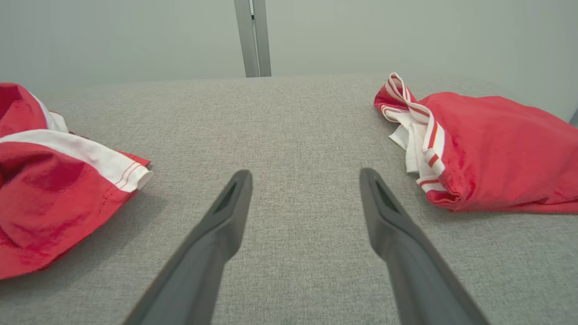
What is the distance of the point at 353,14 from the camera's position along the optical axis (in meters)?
0.60

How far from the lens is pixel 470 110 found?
0.25 meters

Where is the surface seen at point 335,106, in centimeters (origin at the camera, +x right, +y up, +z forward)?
(6.0, 7.2, 34.1)

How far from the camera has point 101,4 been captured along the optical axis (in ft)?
1.91

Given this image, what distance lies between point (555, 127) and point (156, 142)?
1.379 feet

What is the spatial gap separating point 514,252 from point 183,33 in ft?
2.34

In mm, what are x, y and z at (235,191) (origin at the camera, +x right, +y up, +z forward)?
(-19, -10, 97)

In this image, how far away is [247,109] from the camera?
1.111ft

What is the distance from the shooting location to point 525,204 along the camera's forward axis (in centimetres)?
20.9

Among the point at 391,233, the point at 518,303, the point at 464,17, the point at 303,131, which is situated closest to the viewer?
the point at 391,233

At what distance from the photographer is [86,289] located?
0.18 metres

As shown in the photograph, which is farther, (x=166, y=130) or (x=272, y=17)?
(x=272, y=17)

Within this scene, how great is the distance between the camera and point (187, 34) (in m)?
0.63

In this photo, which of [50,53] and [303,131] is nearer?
[303,131]

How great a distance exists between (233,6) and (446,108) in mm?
534

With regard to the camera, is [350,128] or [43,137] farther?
[350,128]

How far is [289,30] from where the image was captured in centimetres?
62.7

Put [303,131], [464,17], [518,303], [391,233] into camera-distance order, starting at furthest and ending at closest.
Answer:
1. [464,17]
2. [303,131]
3. [518,303]
4. [391,233]

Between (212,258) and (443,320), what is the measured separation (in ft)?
0.19

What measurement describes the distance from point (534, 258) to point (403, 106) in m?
0.18

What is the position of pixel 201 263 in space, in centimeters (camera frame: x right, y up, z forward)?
(-2.3, -2.7, 7.1)

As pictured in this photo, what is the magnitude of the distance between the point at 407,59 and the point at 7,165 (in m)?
0.74

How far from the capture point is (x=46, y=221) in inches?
7.04
